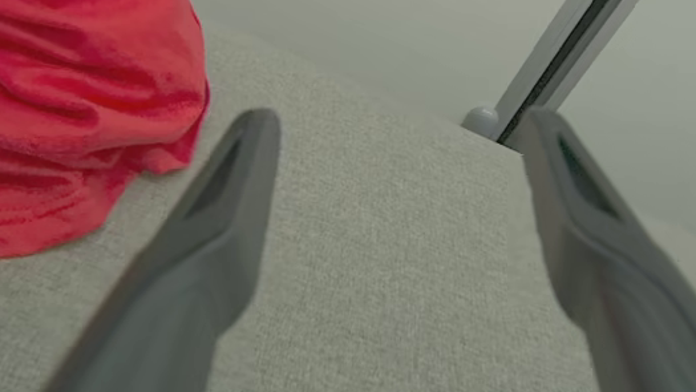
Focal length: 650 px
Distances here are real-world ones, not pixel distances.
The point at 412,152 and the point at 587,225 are 33.1 centimeters apart.
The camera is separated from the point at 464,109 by 78.4 centimeters.
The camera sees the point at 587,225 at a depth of 8.0 centimeters.
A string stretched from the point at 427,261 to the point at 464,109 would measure 49.0 centimeters.
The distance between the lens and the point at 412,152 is 40.9 centimeters.
